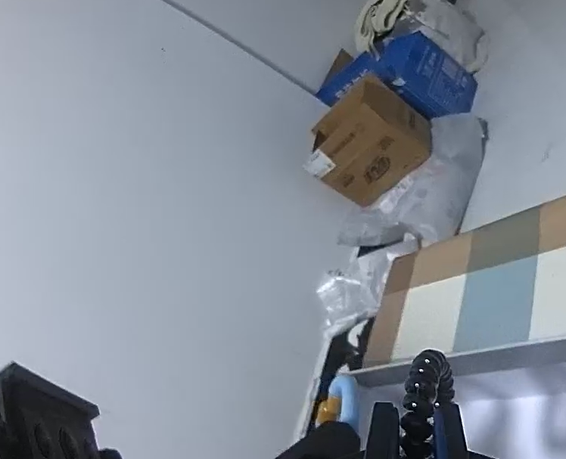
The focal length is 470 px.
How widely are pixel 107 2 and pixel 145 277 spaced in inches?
30.35

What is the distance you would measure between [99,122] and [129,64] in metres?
0.183

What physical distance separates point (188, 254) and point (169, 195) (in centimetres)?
14.9

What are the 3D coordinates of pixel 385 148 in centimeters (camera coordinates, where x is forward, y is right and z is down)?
(110.1, 24.0, -19.8)

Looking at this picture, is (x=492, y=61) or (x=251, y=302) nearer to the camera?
(x=251, y=302)

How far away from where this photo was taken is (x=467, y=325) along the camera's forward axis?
0.943 feet

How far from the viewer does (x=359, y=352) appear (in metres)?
1.047

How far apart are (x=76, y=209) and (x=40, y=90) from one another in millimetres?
321

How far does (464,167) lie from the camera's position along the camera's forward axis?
1.063 meters

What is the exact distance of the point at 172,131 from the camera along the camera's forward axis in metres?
1.143

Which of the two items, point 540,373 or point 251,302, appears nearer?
point 540,373

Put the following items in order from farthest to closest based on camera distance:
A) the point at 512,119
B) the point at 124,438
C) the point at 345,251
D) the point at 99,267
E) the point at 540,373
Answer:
the point at 345,251 → the point at 512,119 → the point at 99,267 → the point at 124,438 → the point at 540,373

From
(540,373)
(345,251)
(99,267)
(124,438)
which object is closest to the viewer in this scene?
(540,373)

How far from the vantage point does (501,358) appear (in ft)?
0.602

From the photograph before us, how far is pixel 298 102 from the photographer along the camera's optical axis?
1346mm

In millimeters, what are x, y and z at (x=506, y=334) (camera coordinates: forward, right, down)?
(253, 134, 63)

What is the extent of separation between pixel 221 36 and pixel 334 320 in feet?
2.856

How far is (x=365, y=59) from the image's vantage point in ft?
3.960

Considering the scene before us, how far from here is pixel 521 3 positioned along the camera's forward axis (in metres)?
1.397

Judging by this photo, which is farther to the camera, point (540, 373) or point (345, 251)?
point (345, 251)

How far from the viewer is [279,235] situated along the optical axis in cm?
120.4

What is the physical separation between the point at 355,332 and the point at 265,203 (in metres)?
0.399

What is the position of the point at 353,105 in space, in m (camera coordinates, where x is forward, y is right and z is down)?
(1.121, 0.162, -0.308)
